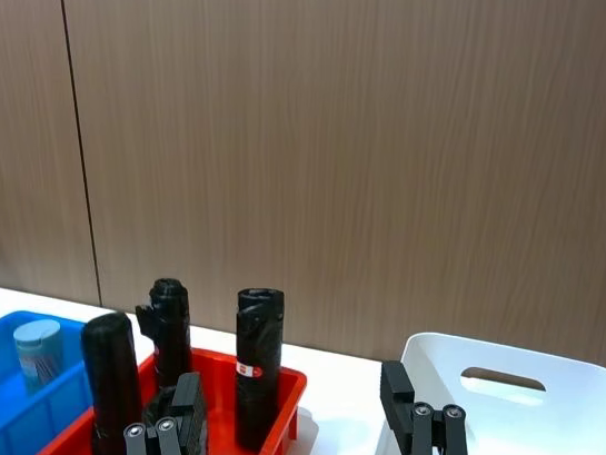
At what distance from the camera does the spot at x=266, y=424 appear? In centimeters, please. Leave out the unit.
42.8
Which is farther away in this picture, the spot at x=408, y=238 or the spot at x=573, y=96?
spot at x=408, y=238
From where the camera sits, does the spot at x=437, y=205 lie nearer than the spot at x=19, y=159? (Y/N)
Y
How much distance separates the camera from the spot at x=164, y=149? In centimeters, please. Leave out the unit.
61.8
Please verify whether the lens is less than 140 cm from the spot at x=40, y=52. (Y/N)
Y
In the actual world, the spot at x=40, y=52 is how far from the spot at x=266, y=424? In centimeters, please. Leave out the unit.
60.3
